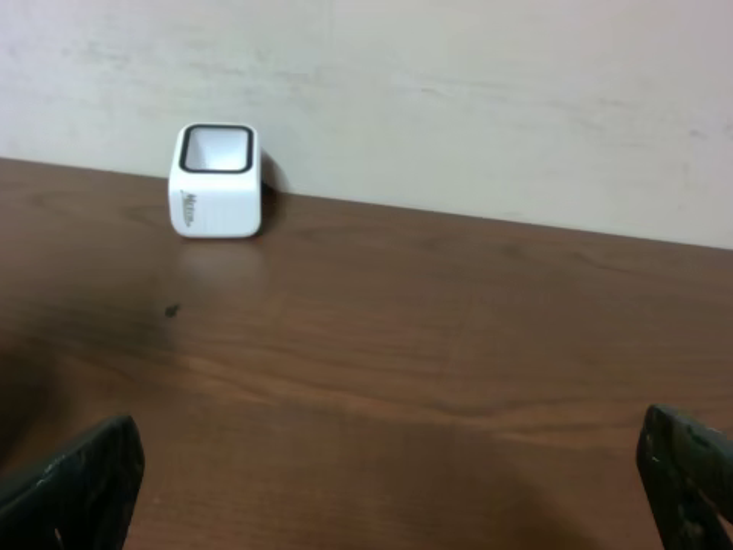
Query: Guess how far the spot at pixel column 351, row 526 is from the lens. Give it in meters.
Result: 0.257 m
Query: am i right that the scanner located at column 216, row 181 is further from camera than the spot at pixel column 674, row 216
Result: Nope
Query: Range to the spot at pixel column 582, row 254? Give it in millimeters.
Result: 540 mm
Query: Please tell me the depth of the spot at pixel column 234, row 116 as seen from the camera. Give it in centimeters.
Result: 57.6 cm
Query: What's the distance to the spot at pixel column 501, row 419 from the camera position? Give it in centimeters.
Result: 32.8 cm
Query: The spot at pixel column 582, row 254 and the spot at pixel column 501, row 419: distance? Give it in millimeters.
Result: 285 mm
